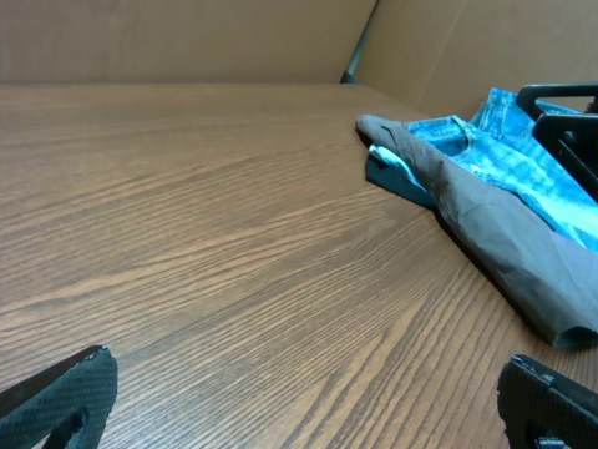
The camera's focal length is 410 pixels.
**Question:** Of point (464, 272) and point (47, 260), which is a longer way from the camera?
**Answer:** Point (464, 272).

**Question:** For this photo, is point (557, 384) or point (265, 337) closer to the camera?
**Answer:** Point (557, 384).

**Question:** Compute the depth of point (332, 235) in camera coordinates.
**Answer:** ~17.2 inches.

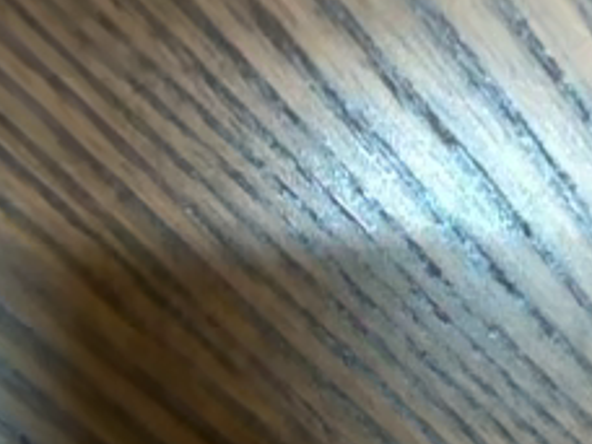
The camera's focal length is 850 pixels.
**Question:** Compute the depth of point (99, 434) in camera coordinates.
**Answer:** ~3.4 inches.

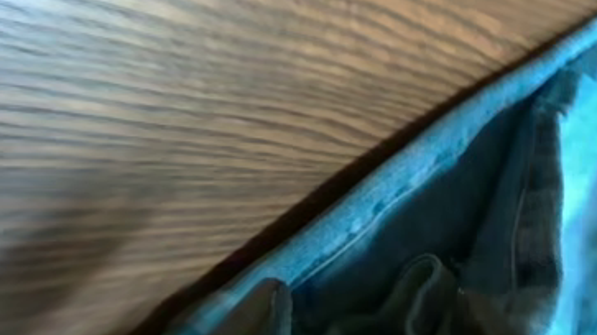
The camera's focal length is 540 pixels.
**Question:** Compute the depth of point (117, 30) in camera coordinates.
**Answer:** ~5.0 inches.

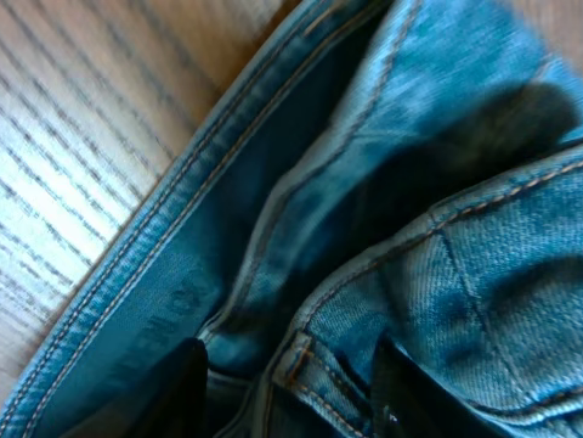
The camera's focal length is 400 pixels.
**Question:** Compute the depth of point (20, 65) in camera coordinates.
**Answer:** ~3.1 inches.

